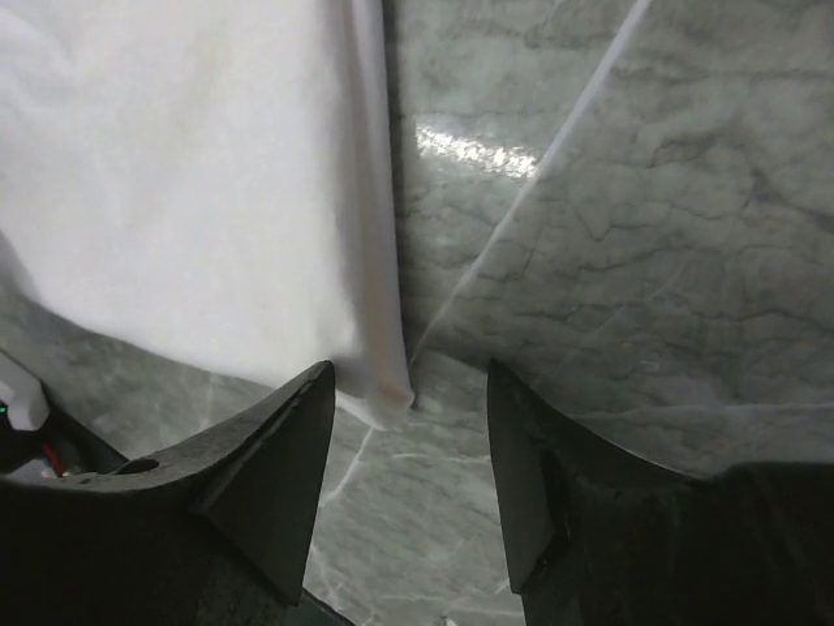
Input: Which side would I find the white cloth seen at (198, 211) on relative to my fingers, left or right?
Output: left
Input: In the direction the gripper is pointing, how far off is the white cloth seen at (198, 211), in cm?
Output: 4.6 cm
